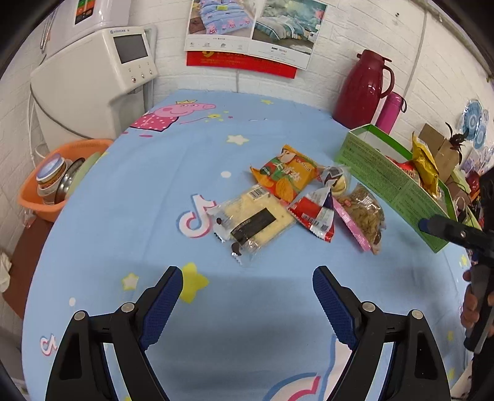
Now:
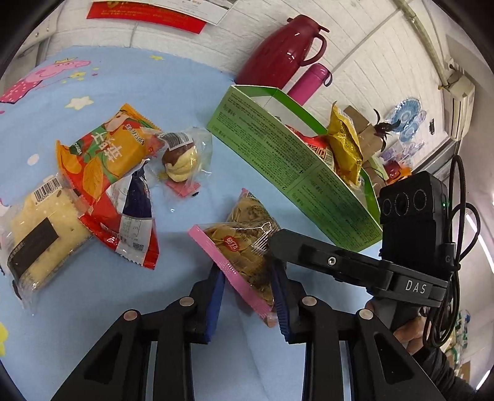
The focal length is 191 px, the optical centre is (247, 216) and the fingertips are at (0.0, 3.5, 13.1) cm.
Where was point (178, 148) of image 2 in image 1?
[337, 176]
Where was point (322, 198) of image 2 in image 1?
[415, 206]
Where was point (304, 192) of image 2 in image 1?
[403, 203]
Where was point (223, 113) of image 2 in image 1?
[346, 151]
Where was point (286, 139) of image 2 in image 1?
[389, 167]
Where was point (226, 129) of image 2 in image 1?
[349, 162]
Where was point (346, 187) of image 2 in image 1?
[430, 198]
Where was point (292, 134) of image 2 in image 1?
[391, 162]
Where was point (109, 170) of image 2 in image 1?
[296, 186]
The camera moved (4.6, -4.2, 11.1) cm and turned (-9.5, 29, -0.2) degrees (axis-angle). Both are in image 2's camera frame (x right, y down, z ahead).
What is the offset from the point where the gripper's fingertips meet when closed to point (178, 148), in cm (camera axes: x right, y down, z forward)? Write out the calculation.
Match in image 1: (337, 176)
Lens distortion: too large to triangulate
Depth by eye ≈ 13.2 cm
Right of the camera ≈ -5.3 cm
Down from the camera ≈ -5.2 cm
Offset = (right, down, depth) − fingertips = (-5.3, -5.2, 13.2) − (0.0, 3.5, 13.1) = (-5.3, -8.7, 0.1) cm
Between the fingers? no
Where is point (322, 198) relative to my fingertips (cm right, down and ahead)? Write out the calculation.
Match in image 1: (415, 206)
Lens distortion: too large to triangulate
Depth by eye ≈ 21.9 cm
Right of the camera ≈ 9.1 cm
Down from the camera ≈ -2.3 cm
Offset = (right, down, depth) − fingertips = (9.1, -2.3, 21.9) − (0.0, 3.5, 13.1) = (9.1, -5.8, 8.8) cm
Between the fingers? no
